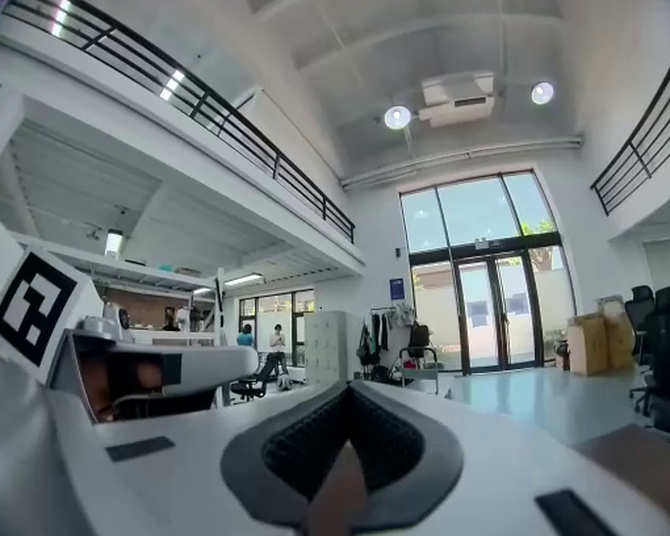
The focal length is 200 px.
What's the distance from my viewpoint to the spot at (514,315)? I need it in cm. The spot at (514,315) sits about 309.4 cm away.
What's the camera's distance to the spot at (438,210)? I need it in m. Looks like 4.352 m.
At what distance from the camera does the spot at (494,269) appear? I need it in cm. I'd estimate 349.5 cm.
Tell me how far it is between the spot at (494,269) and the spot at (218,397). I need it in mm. ~5001 mm
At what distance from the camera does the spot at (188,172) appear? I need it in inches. The depth is 55.7 in.
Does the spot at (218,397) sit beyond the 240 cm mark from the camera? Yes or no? No
